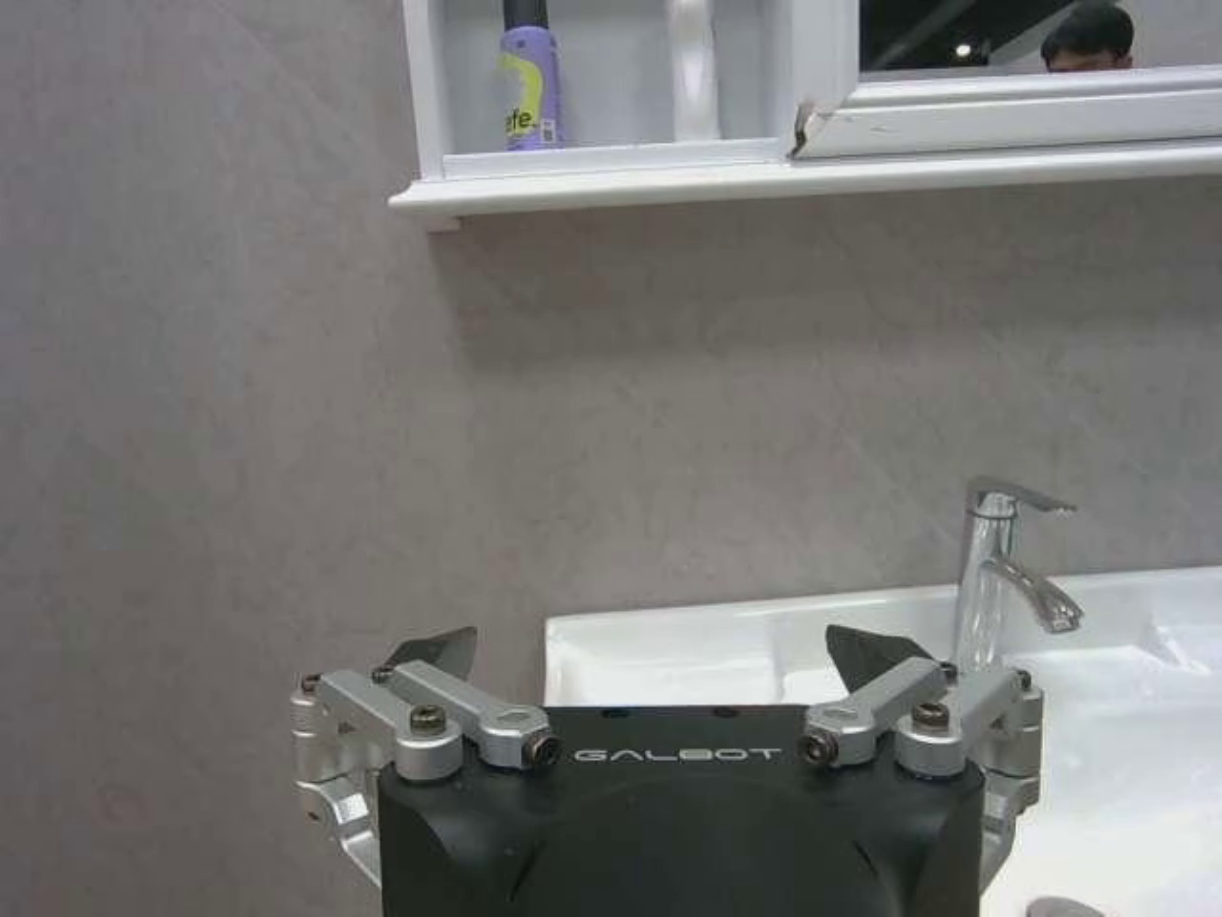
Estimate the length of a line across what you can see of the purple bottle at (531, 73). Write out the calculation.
Real span ≈ 4.1 cm
Endpoints: (505, 75), (558, 72)
Span in the image = √((558 − 505)² + (75 − 72)²) = 53 px
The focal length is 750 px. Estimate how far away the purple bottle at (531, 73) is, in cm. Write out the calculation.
Depth = focal length × real span / span in the image = 750 × 4.1 / 53 = 58.0 cm
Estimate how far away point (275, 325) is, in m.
0.669
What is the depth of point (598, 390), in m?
0.690
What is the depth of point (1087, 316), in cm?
69.7
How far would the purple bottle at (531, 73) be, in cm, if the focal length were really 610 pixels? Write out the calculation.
Depth = focal length × real span / span in the image = 610 × 4.1 / 53 = 47.2 cm
